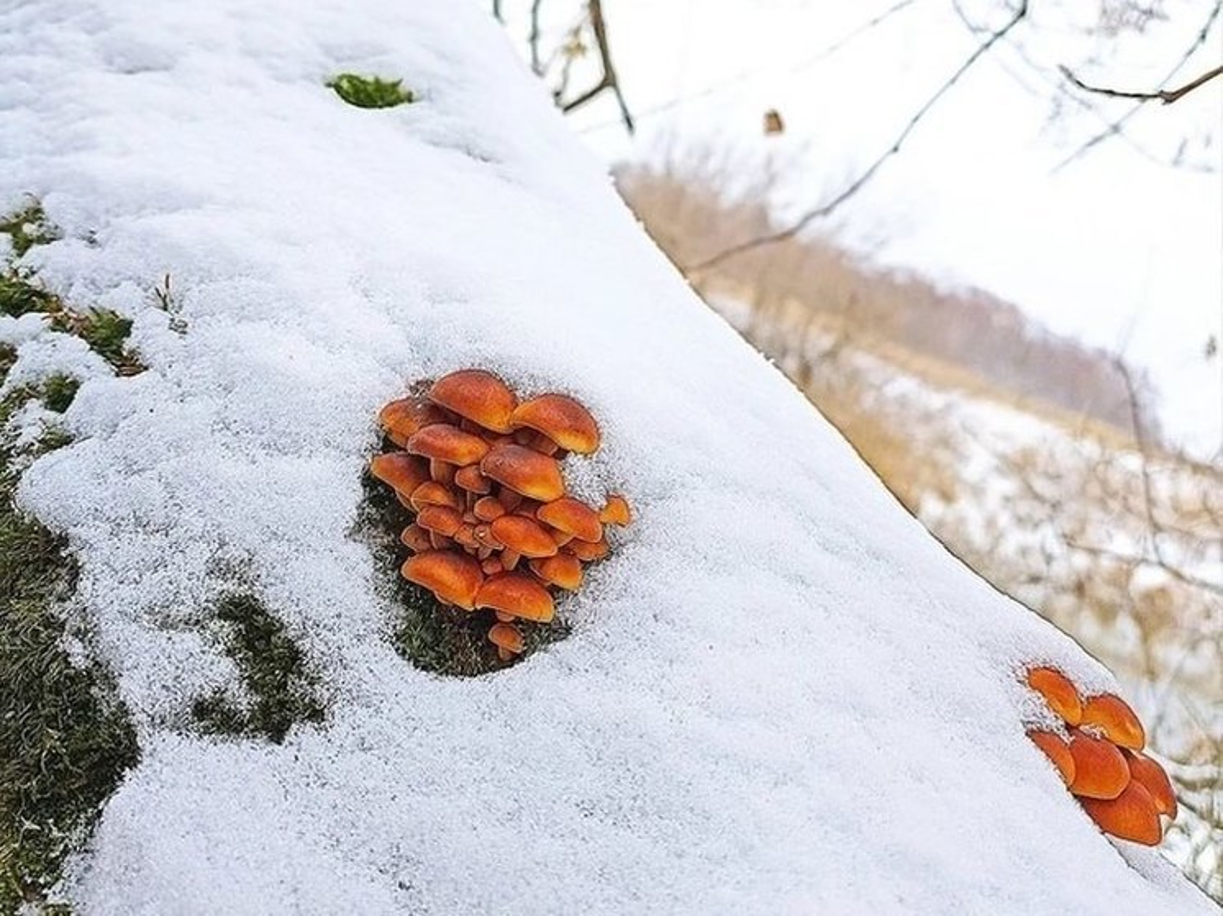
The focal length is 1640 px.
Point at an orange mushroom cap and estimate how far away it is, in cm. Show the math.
Position in the image: (559, 421)
Endpoints: (518, 407), (597, 436)
Apparent size = sqrt((597 - 518)^2 + (436 - 407)^2) = 84 px
Actual size ≈ 3.8 cm
Distance = focal length * actual size / apparent size = 1640 * 3.8 / 84 = 74.2 cm
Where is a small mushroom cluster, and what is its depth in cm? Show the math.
Position in the image: (492, 497)
Endpoints: (446, 376), (541, 621)
Apparent size = sqrt((541 - 446)^2 + (621 - 376)^2) = 263 px
Actual size ≈ 11.9 cm
Distance = focal length * actual size / apparent size = 1640 * 11.9 / 263 = 74.2 cm
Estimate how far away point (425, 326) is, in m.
0.819
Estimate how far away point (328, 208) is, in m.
0.885
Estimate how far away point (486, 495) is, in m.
0.746
